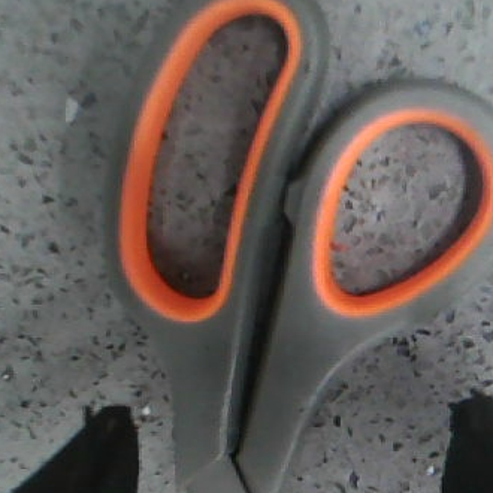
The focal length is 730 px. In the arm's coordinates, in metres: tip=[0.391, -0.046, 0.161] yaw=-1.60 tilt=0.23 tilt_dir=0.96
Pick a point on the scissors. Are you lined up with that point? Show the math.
Scissors: pixel (251, 351)
Where the gripper would land: (322, 374)
Gap right in the picture: about -0.015 m
Gap up in the picture: about 0.003 m
Picture right, in the arm's axes = (cos(yaw), sin(yaw)) = (cos(-1.60), sin(-1.60)) = (-0.029, -1.000)
Picture up, in the arm's axes = (-sin(yaw), cos(yaw)) = (1.000, -0.029)
Move = gap right * picture right + gap up * picture up = -0.015 * (-0.029, -1.000) + 0.003 * (1.000, -0.029) = (0.003, 0.015) m
Goal = tip + move = (0.391, -0.046) + (0.003, 0.015) = (0.394, -0.031) m
Length of the move = sqrt(0.003^2 + 0.015^2) = 0.015 m
Lined up (within 0.02 m)? 0.015 < 0.02, so yes
